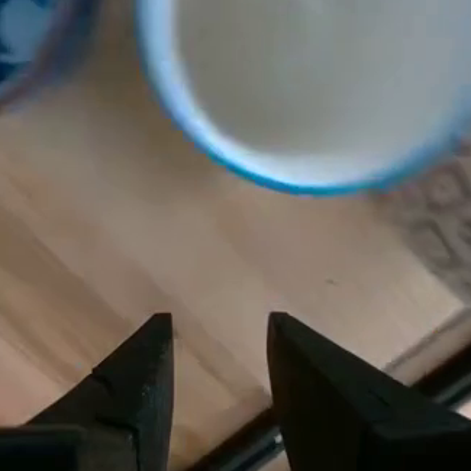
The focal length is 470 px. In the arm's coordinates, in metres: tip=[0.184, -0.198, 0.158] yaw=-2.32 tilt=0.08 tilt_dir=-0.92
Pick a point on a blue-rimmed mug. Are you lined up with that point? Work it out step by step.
Blue-rimmed mug: pixel (334, 84)
Spot straight below the gripper: (199, 223)
Offset right in the image ≈ 0.026 m
Offset up in the image ≈ 0.056 m
Image right, in the arm's axes = (cos(yaw), sin(yaw)) = (cos(-2.32), sin(-2.32)) = (-0.681, -0.732)
Image up, in the arm's axes = (-sin(yaw), cos(yaw)) = (0.732, -0.681)
Move = offset right * image right + offset up * image up = 0.026 * (-0.681, -0.732) + 0.056 * (0.732, -0.681) = (0.023, -0.057) m
Goal = tip + move = (0.184, -0.198) + (0.023, -0.057) = (0.207, -0.255) m
Distance to move = sqrt(0.023^2 + (-0.057)^2) = 0.061 m
Lined up (within 0.02 m)? 0.061 >= 0.02, so no
